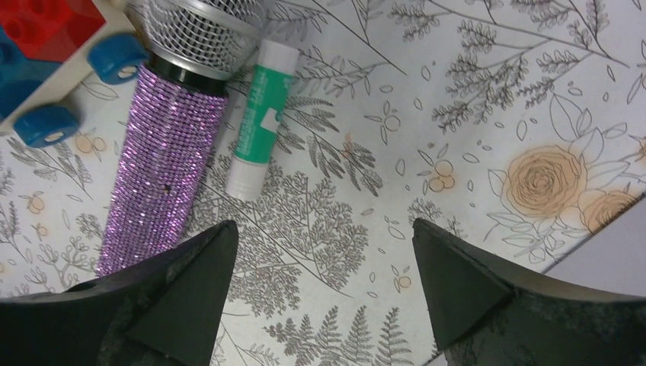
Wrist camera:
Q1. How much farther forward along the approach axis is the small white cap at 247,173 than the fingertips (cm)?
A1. Approximately 3.5 cm

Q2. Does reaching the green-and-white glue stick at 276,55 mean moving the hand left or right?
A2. Left

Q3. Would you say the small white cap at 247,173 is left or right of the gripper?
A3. Left

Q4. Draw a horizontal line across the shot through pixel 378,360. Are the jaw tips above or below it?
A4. Above

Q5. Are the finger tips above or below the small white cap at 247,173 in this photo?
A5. Below

